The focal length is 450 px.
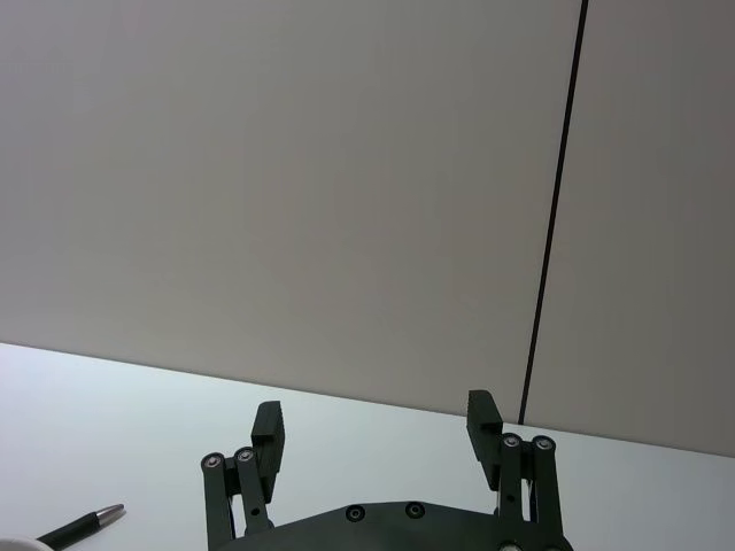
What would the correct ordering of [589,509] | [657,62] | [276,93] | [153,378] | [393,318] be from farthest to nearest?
[153,378]
[393,318]
[276,93]
[589,509]
[657,62]

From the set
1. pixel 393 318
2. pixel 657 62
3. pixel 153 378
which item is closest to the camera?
pixel 657 62

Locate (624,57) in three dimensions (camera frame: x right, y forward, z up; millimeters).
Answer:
(170, 294, 143)

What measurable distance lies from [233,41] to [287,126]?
7.8 cm

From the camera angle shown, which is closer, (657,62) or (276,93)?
(657,62)

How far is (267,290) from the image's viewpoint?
0.431 m

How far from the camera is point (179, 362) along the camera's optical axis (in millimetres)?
486

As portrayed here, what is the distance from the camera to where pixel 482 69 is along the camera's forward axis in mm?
320

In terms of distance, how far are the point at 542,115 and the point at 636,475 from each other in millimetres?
280

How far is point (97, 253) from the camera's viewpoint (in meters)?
0.467

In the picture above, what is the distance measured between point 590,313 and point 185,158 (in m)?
0.371

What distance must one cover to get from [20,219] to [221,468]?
48.8cm

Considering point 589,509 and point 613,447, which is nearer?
point 589,509

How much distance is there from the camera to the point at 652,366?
1.180 feet

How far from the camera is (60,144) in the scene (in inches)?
17.06

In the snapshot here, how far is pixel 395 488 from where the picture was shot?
0.340 m

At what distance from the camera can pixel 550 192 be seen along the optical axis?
33.6 centimetres

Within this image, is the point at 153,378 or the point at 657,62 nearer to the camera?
the point at 657,62

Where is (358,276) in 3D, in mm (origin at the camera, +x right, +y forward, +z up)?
(-6, 401, 0)

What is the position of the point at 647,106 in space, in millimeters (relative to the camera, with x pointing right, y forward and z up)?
(189, 300, 114)

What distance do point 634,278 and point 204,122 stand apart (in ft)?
1.219

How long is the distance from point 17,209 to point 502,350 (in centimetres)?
51.0

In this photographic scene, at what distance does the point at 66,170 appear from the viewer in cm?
44.2
